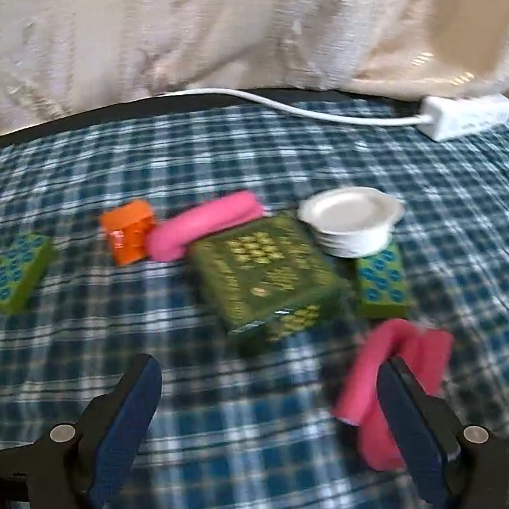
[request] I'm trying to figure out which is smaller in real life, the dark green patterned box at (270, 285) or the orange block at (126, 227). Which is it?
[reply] orange block
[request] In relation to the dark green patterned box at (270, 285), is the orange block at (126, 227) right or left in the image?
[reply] left
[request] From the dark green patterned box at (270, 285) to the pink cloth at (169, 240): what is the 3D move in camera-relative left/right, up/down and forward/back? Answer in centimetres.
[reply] left 5.6, up 2.4 and forward 1.4
